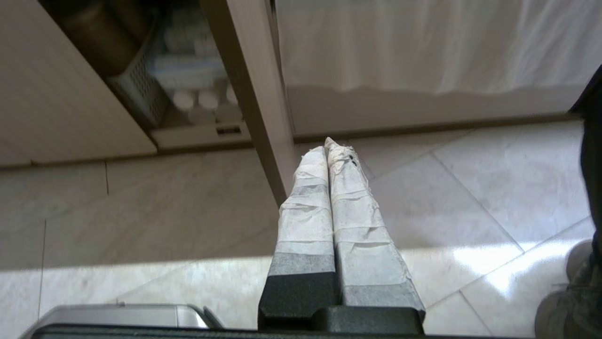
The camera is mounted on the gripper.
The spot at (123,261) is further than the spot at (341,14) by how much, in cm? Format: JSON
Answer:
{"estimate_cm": 20.0}
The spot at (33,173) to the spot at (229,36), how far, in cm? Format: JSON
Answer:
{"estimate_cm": 120.3}
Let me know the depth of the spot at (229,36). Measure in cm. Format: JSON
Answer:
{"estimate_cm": 20.1}
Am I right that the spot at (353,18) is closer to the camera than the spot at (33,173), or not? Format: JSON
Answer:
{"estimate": true}
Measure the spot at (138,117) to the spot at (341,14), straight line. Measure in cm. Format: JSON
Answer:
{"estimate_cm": 66.5}
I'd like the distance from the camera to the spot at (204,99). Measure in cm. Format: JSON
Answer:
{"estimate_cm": 85.2}
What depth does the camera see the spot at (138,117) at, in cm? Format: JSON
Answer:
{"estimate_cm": 90.9}
